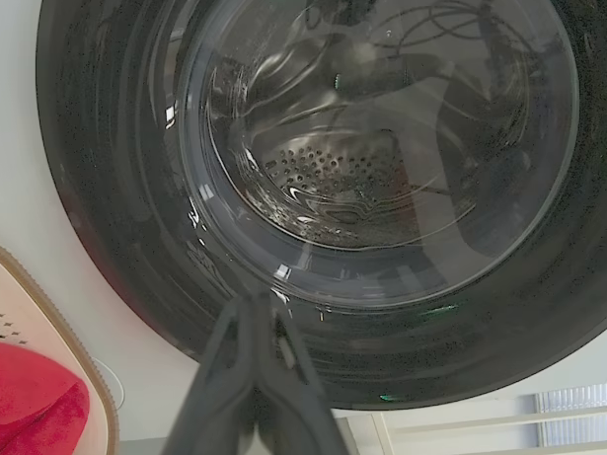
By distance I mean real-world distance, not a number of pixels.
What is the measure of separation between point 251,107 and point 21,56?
176mm

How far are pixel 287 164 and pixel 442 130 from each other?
12.1cm

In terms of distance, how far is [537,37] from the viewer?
0.320 metres

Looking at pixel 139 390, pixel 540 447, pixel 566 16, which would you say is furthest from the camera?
pixel 540 447

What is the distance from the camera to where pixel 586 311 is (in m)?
0.367

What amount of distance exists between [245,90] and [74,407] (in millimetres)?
347

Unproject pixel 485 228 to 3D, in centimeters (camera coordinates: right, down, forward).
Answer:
(14.2, 0.1, 39.0)

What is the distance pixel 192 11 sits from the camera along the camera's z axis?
1.051 feet

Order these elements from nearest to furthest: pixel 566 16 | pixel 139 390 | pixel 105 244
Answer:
pixel 566 16, pixel 105 244, pixel 139 390

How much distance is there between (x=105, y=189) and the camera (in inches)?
14.01

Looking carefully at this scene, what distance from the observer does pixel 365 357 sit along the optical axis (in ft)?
1.367

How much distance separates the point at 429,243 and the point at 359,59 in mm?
159

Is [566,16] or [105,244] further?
[105,244]

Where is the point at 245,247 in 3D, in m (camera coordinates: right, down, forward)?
(-0.052, 0.018, 0.429)

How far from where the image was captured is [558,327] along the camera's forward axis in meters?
0.377

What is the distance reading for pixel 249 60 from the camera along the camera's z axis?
0.355m

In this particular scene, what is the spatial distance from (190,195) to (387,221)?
0.164 metres

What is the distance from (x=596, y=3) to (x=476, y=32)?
0.229 ft

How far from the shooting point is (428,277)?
0.412 metres

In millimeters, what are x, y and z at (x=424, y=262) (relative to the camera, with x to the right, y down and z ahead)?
(101, 29, 412)

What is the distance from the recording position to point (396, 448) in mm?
1592

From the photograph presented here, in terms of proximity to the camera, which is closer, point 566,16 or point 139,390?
point 566,16

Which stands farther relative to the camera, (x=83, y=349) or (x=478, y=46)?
(x=83, y=349)
